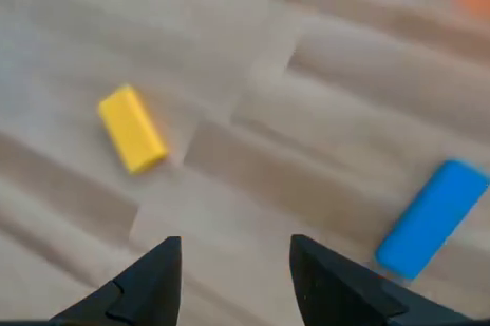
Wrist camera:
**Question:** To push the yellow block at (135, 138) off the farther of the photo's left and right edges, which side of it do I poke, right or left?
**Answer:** Left

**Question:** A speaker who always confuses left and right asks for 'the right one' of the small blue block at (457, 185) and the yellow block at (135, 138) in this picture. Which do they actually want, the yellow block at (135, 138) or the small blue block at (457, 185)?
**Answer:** The yellow block

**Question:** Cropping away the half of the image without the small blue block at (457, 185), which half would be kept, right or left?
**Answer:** Right

